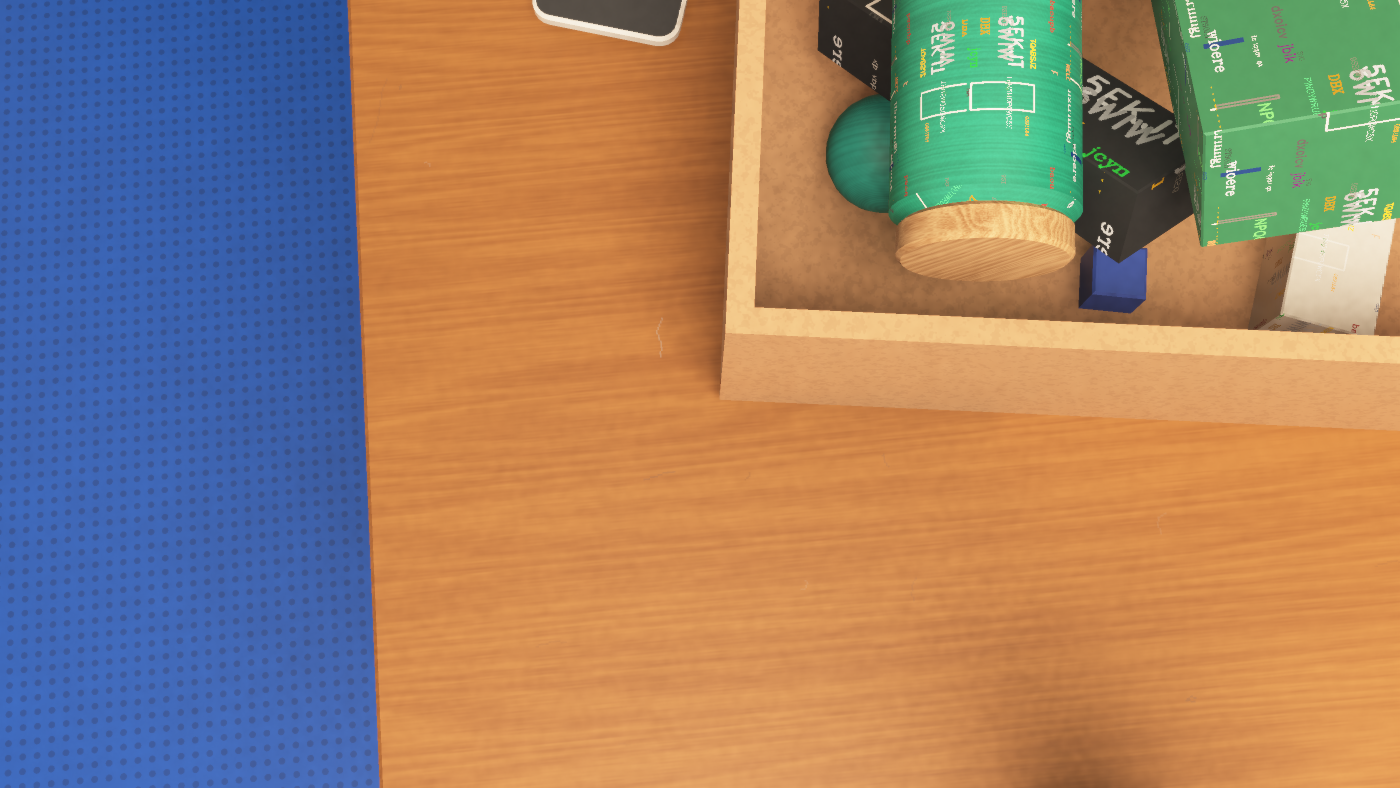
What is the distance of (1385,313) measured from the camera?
68.2cm

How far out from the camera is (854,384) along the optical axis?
2.067 feet

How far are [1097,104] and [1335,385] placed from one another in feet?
0.52

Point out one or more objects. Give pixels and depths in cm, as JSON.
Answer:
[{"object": "jar", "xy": [986, 136], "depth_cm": 53.4}]

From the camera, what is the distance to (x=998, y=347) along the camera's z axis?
1.832 feet

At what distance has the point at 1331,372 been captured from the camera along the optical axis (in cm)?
57.2

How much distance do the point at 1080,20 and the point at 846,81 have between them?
164mm

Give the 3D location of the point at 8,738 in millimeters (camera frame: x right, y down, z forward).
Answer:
(-631, 314, 1263)

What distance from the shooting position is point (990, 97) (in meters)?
0.54

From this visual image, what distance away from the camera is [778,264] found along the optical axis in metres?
0.69

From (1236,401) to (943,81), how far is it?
21.2 centimetres

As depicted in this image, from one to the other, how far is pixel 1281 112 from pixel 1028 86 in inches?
3.81

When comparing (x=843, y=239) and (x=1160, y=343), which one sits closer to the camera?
(x=1160, y=343)

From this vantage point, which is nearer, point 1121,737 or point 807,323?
point 807,323

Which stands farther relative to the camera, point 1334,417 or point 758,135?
point 1334,417

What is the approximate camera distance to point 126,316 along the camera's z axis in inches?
53.33

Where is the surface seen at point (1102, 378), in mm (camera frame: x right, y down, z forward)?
(174, -7, 599)

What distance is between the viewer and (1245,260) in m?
0.69
